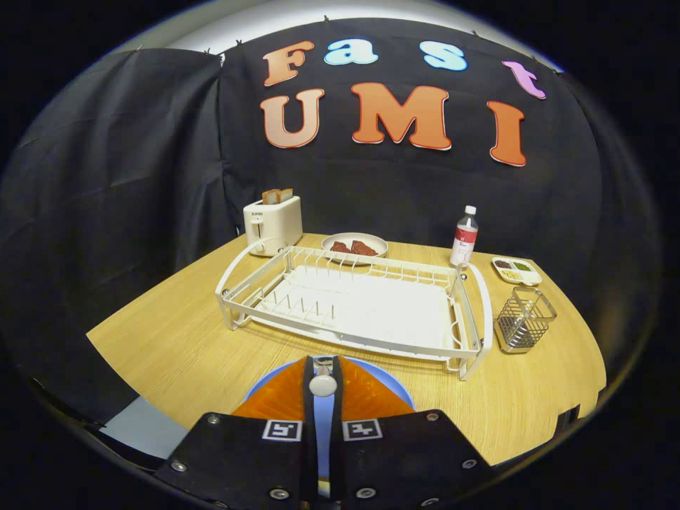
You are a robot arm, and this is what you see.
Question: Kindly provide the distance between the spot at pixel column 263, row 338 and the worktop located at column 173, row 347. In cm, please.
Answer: 16.8 centimetres

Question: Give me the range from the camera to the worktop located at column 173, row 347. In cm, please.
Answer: 28.7 centimetres

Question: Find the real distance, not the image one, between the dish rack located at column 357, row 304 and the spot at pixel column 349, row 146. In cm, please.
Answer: 64.9 centimetres

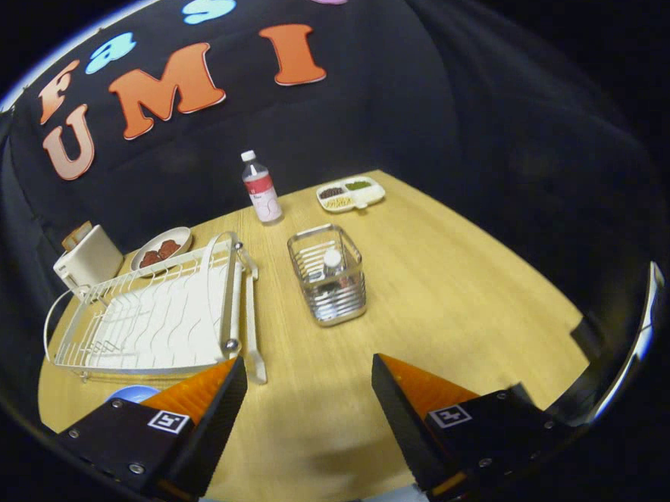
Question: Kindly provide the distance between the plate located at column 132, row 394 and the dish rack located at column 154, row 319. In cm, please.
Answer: 17.5 centimetres

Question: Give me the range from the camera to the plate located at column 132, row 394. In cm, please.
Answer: 19.6 centimetres

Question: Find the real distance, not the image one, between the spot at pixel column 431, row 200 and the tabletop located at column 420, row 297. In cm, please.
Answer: 31.4 centimetres

